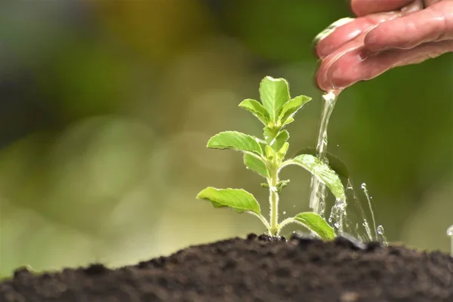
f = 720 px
the green leaf located at (230, 199) longest visible dimension (centimetres) ... 4.1
